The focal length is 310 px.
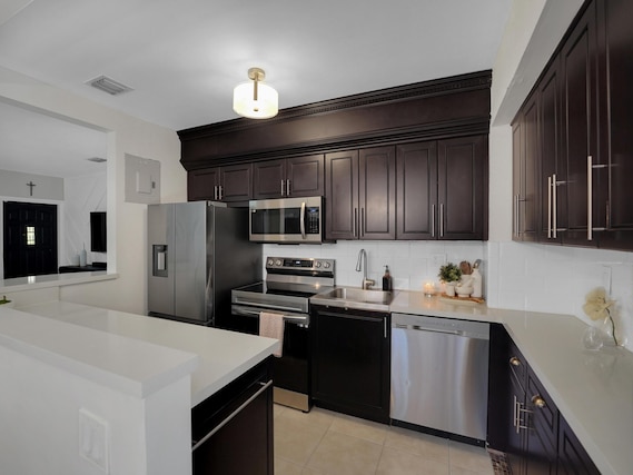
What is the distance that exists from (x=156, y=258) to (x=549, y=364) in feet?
9.88

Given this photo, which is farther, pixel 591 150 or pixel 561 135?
pixel 561 135

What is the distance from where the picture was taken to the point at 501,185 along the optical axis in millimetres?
2240

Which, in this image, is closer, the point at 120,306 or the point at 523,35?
the point at 523,35

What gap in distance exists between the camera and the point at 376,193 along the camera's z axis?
263 cm

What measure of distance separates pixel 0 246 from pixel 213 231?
523cm

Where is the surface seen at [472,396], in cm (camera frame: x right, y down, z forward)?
(104, 107, 212)

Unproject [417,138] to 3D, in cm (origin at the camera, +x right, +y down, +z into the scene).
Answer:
(79, -79, 248)

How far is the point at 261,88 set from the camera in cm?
193

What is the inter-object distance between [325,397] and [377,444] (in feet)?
1.66

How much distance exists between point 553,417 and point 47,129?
4681 millimetres

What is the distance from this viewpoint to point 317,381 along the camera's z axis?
2539 mm

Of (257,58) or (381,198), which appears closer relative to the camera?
(257,58)

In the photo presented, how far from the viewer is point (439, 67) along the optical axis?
7.10ft

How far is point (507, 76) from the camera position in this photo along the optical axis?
1.71 meters

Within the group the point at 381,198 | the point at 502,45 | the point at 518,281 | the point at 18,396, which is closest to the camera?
the point at 18,396

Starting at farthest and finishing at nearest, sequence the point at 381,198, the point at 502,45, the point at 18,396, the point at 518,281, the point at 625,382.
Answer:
the point at 381,198 > the point at 518,281 > the point at 502,45 > the point at 625,382 > the point at 18,396

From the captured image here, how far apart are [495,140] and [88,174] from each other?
6.47 meters

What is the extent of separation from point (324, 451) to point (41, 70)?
10.8 ft

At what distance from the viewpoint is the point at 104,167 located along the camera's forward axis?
5.03 metres

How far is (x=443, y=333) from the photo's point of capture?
7.10ft

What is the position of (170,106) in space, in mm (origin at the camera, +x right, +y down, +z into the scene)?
(-1308, -1173, 2674)

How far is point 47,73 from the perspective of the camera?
82.7 inches
